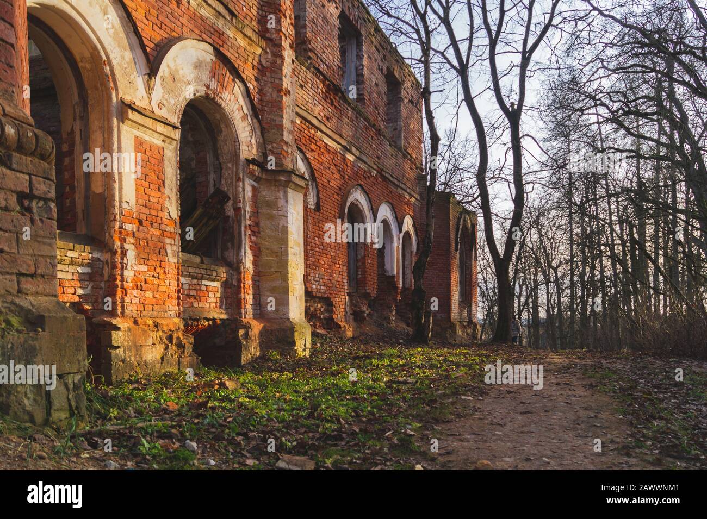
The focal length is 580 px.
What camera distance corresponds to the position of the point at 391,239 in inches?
679

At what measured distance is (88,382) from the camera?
5648mm

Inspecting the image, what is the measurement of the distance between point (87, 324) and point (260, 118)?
4578mm

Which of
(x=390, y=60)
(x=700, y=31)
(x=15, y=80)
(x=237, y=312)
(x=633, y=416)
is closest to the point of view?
(x=15, y=80)

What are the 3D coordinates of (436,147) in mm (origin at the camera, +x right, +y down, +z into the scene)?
(2036, -2745, 14250)

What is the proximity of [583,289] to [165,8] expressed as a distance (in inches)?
882

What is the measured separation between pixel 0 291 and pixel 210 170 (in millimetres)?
4951

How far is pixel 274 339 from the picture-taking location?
29.8ft

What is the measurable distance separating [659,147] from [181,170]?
45.9 feet

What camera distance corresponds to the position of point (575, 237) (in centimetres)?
2836

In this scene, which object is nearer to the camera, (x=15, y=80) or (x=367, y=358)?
(x=15, y=80)

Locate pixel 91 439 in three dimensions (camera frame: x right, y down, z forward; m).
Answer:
(-1.89, 1.30, 4.22)

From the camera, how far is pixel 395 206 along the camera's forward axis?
58.3 ft

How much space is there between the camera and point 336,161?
13602 millimetres

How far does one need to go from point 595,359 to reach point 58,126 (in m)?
10.3

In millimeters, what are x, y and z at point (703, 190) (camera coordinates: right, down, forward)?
(7384, -1457, 12328)

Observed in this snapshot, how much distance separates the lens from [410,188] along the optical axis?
19500 mm

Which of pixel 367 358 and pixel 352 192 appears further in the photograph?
pixel 352 192

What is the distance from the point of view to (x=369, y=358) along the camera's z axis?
10055mm

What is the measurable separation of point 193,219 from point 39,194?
3912 millimetres

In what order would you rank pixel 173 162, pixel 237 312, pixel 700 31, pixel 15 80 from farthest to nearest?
1. pixel 700 31
2. pixel 237 312
3. pixel 173 162
4. pixel 15 80

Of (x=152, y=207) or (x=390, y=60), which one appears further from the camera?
(x=390, y=60)
